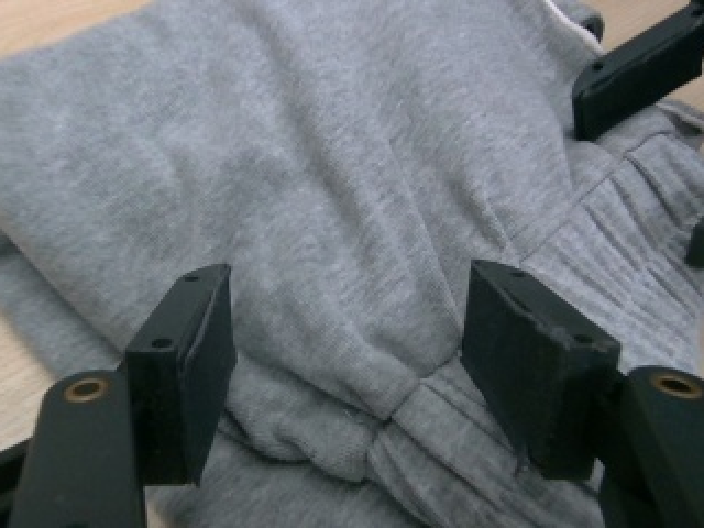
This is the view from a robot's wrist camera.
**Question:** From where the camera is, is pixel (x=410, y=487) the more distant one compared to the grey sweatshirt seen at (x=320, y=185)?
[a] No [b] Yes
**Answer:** [a]

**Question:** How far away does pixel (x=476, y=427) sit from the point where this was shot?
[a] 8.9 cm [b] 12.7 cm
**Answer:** [a]

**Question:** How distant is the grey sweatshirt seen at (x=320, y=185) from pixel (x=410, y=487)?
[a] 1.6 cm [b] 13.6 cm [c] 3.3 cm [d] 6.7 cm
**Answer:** [d]

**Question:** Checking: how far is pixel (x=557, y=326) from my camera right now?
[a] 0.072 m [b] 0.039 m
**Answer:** [a]

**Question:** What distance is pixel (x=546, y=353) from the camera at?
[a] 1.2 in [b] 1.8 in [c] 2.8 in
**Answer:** [c]

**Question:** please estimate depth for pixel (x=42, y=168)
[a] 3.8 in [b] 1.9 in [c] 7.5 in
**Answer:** [a]

